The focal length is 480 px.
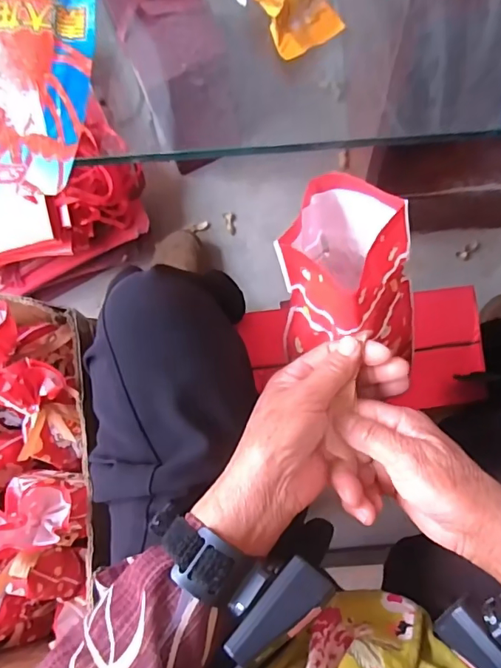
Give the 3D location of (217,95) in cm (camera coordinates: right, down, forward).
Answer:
(-4.6, -34.5, 80.9)

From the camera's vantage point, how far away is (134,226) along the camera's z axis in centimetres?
79.7

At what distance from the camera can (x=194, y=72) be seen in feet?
2.578

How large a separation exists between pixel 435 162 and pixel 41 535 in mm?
659

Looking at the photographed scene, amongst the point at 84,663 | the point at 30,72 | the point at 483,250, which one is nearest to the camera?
the point at 84,663

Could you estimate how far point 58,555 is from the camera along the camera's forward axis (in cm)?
54.6

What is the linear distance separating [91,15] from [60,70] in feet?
0.131

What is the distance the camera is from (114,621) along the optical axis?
25.4cm

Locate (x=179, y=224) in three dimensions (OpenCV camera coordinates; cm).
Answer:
(-11.7, -17.4, 87.3)

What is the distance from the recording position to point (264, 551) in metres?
0.283

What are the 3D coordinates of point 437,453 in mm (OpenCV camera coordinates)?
(112, 73, 276)

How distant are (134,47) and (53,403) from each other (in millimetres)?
515

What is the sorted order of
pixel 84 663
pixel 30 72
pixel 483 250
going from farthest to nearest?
pixel 483 250, pixel 30 72, pixel 84 663

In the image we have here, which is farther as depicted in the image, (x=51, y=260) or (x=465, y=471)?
(x=51, y=260)

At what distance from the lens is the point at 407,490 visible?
27.8cm

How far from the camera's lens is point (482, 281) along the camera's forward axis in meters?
0.791

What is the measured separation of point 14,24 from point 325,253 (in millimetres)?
252

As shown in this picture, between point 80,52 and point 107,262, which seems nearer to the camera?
point 80,52

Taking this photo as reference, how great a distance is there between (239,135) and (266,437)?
669 millimetres

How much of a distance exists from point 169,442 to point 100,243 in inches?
21.57

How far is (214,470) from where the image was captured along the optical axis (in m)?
0.293

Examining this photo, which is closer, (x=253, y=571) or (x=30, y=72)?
(x=253, y=571)

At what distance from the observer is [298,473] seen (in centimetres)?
28.8
